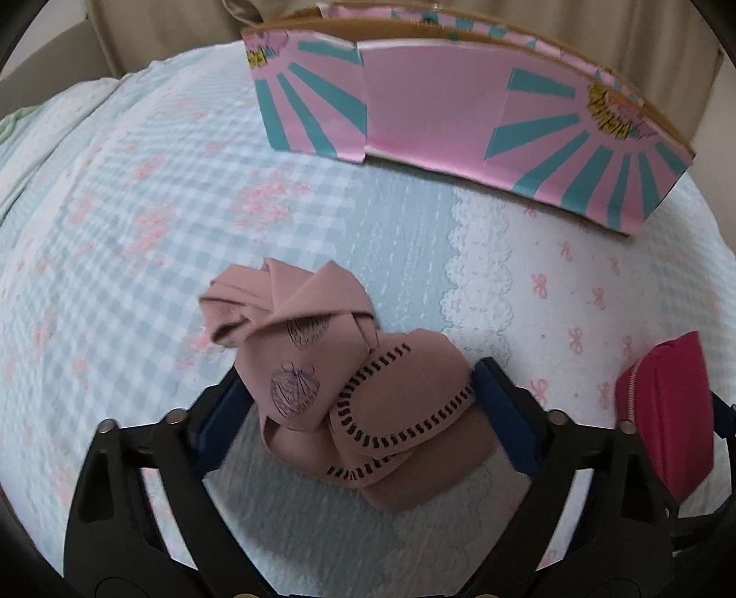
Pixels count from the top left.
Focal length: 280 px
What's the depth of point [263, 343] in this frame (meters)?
0.090 meters
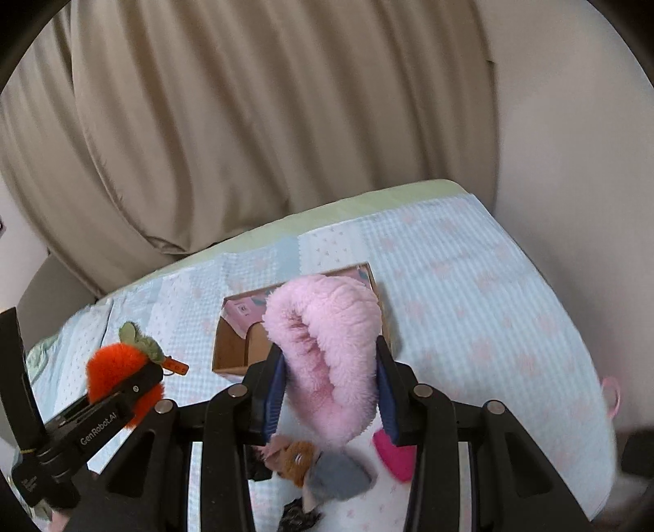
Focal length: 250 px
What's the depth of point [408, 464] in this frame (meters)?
0.272 meters
